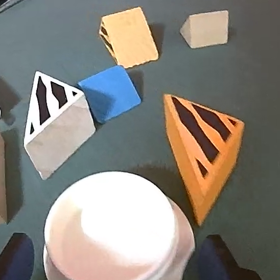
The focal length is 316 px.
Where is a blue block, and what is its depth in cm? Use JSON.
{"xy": [112, 99], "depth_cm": 18.1}
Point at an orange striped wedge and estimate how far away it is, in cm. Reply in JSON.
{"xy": [206, 147], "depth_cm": 12.1}
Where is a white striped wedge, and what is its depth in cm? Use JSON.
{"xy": [58, 127], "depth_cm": 15.1}
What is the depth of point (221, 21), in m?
0.201
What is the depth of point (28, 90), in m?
0.215
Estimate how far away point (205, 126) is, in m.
0.129
